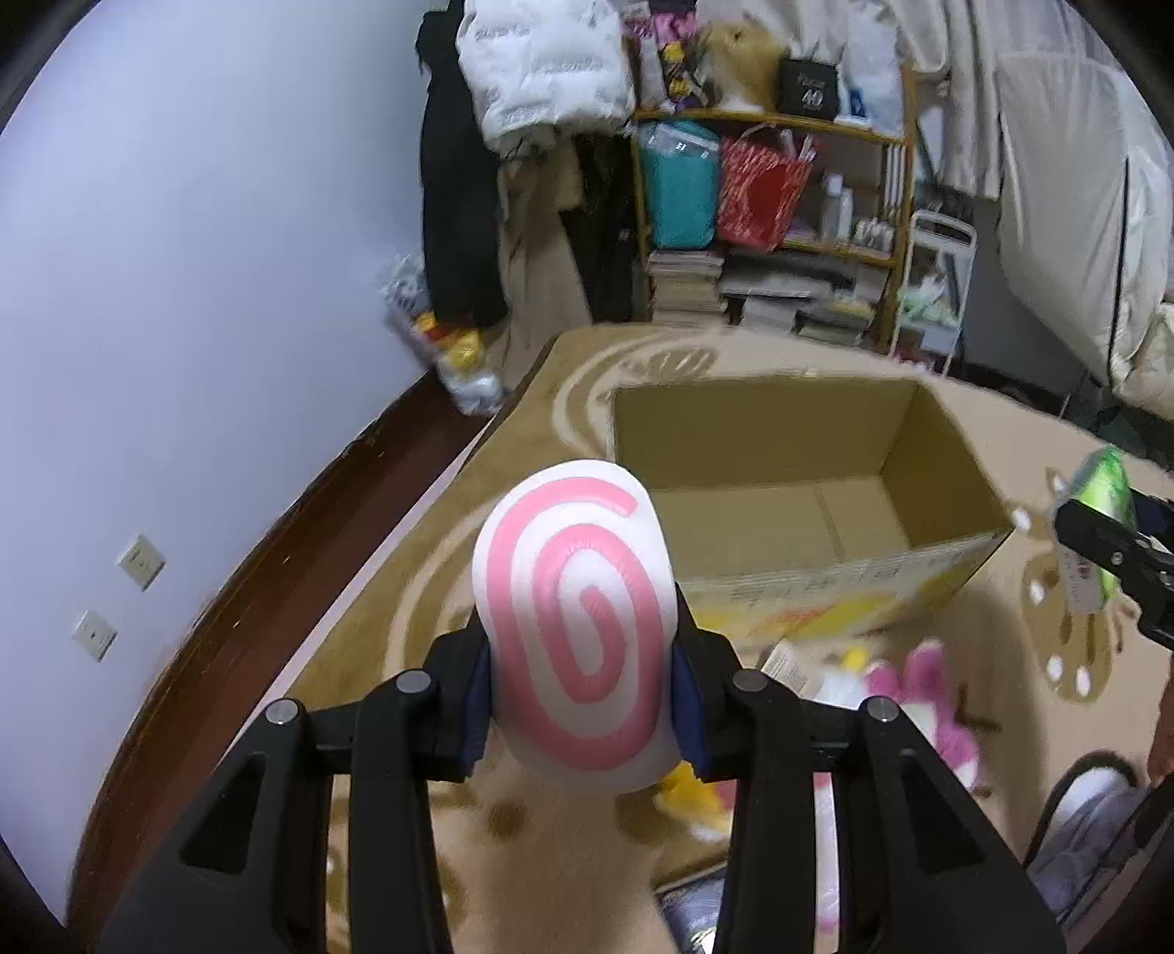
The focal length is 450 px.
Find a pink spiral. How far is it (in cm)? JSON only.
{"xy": [580, 631], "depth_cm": 9.2}
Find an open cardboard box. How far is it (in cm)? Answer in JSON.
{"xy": [800, 499], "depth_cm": 34.1}
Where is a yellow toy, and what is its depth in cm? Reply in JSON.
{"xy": [690, 800], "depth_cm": 17.5}
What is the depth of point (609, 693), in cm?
9.0
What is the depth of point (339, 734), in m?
0.063
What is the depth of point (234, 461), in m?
0.780
